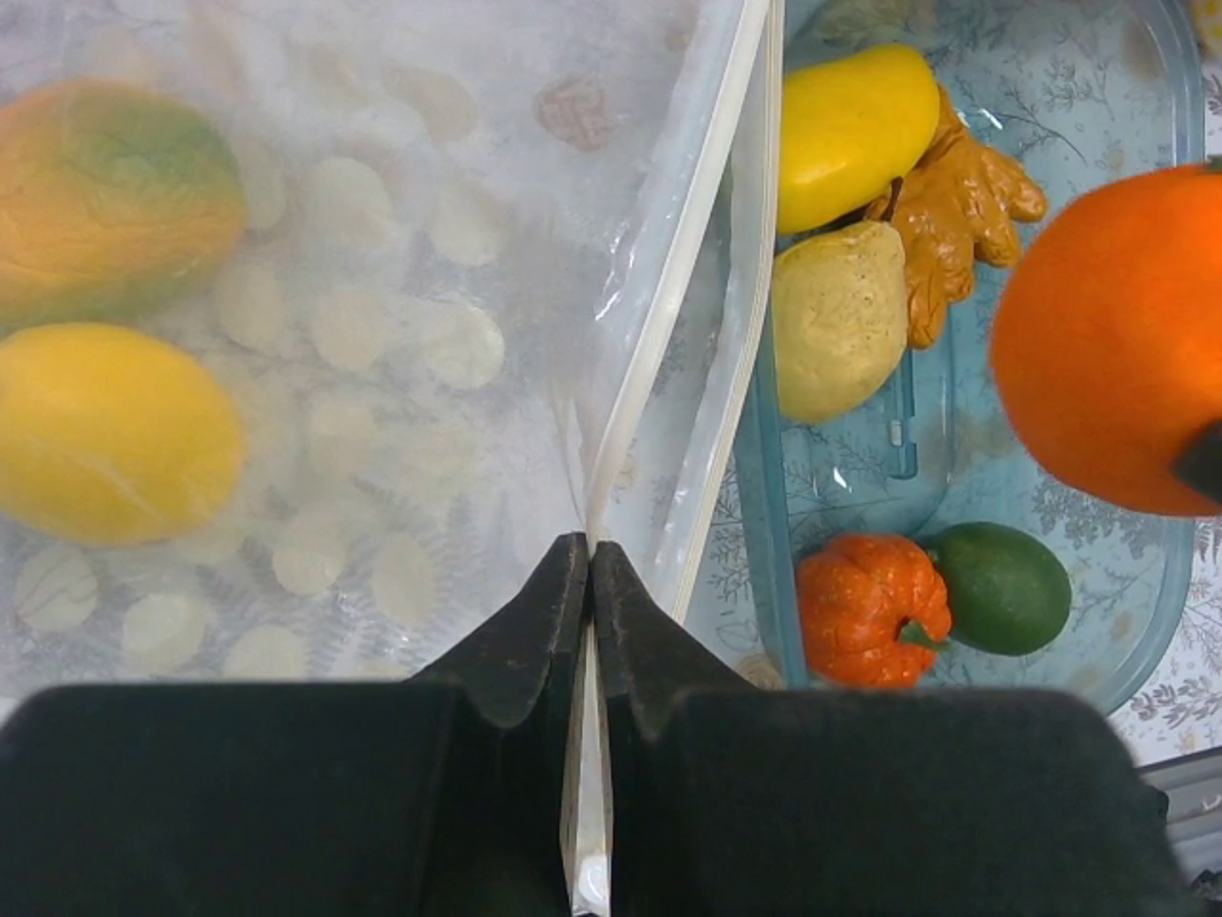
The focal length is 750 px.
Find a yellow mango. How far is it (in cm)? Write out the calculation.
Pixel: (860, 113)
Opposite edges: (858, 54), (858, 207)
Apparent span = 207 - 54 = 153 px
Physical span ≈ 6.4 cm
Depth = focal length × physical span / apparent span = 750 × 6.4 / 153 = 31.4 cm
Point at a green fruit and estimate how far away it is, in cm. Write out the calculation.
Pixel: (1007, 583)
Opposite edges: (986, 525), (1023, 653)
Apparent span = √((1023 - 986)² + (653 - 525)²) = 133 px
Physical span ≈ 6.8 cm
Depth = focal length × physical span / apparent span = 750 × 6.8 / 133 = 38.3 cm
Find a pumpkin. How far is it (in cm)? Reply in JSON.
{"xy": [871, 591], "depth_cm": 34.8}
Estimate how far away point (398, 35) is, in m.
0.288
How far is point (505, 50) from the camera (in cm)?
30.4
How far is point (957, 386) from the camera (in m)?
0.416
